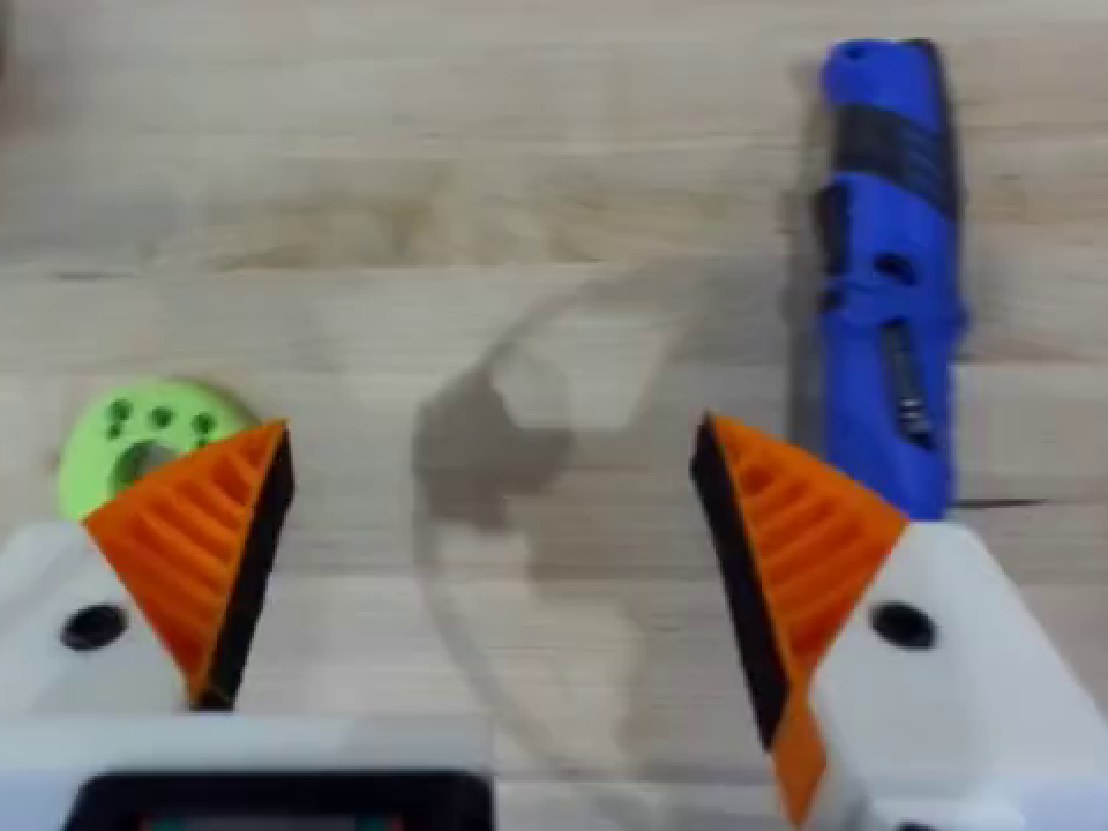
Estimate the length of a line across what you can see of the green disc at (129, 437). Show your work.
Actual span ~ 7.8 cm
Edges: (59, 476), (210, 392)
Span in the image = sqrt((210 - 59)**2 + (476 - 392)**2) = 173 px
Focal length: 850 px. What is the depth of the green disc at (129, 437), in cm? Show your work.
Distance from the camera = focal length * actual span / span in the image = 850 * 7.8 / 173 = 38.3 cm
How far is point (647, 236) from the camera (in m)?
0.363
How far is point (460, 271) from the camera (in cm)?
37.2
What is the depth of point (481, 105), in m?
0.370
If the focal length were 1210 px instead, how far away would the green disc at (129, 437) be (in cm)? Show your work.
Distance from the camera = focal length * actual span / span in the image = 1210 * 7.8 / 173 = 54.6 cm
